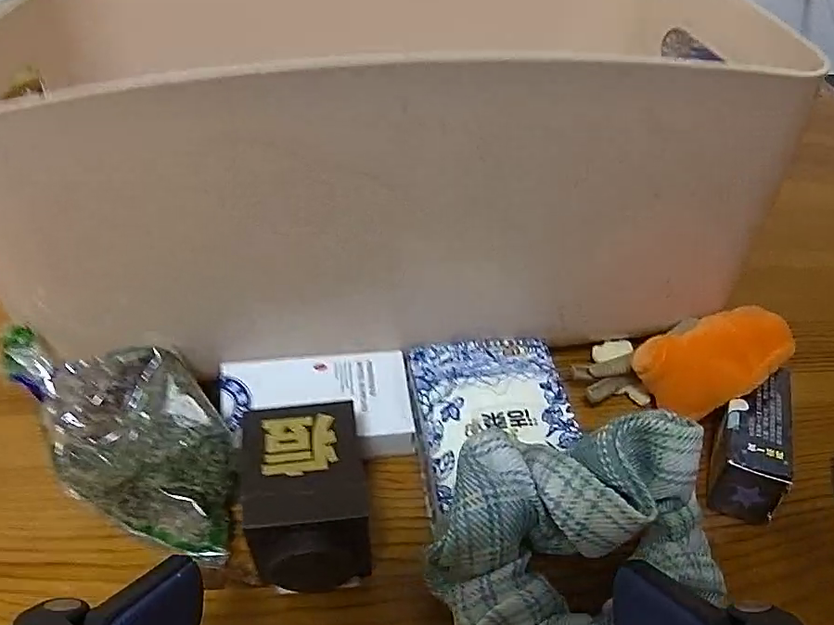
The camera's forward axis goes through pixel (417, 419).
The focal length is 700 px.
Question: Where in 3D space is the blue-and-white packet, relative to the camera? Use the camera axes x right, y down, z forward and give the answer in cm.
Answer: (2.3, 0.2, 20.3)

Question: The camera defines the axes x right, y down, z forward. What's the position of the gold sign relative to it in cm?
Answer: (-3.0, 1.2, 18.3)

Question: Determine the vector, in cm, from the camera's origin to the orange plush, with components along x right, y down, z forward.
Answer: (9.7, -1.6, 20.8)

